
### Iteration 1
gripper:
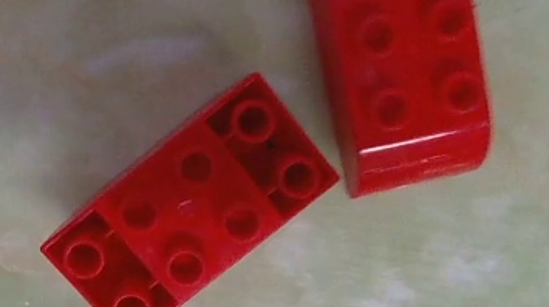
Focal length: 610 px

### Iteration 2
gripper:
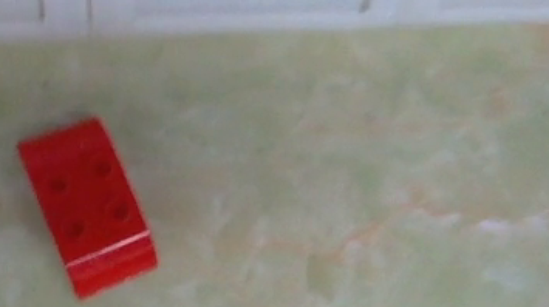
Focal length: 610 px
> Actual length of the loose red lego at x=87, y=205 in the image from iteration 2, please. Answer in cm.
6.2
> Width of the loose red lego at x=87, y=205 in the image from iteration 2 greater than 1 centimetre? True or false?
true
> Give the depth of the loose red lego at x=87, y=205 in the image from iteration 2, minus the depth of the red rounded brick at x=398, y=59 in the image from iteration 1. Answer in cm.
7.9
